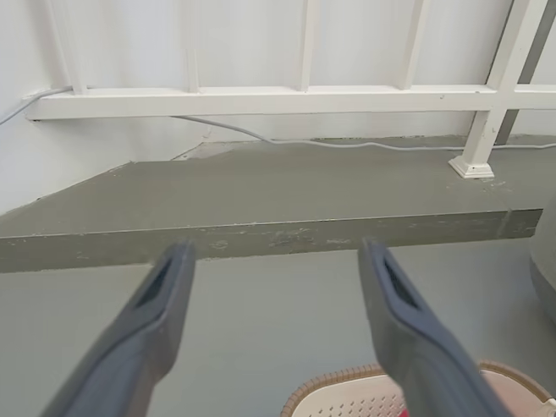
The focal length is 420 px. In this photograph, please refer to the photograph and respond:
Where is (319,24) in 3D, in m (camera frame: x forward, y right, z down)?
(0.911, 0.088, -0.397)

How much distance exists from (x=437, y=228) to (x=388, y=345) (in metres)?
0.75

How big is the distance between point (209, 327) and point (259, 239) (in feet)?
0.61

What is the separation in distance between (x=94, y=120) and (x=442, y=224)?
26.78 inches

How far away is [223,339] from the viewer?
599mm

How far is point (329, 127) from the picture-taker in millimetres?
997

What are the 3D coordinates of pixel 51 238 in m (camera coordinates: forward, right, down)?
(0.660, -0.374, 0.050)

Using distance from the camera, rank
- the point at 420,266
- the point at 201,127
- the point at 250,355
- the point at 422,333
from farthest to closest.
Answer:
the point at 201,127, the point at 420,266, the point at 250,355, the point at 422,333

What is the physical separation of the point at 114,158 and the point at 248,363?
0.52 m

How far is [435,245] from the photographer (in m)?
0.80

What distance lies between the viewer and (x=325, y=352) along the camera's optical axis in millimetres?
592

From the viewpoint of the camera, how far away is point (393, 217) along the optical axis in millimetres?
753

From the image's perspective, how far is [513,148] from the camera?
40.02 inches

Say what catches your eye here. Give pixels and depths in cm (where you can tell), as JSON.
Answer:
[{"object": "thin pale cable", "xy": [356, 145]}, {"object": "white railing", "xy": [305, 99], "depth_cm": 73.9}]

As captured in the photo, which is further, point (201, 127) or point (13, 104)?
point (201, 127)

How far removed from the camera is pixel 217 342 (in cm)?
59.6

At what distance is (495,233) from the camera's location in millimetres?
814

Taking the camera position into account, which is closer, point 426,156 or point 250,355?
point 250,355
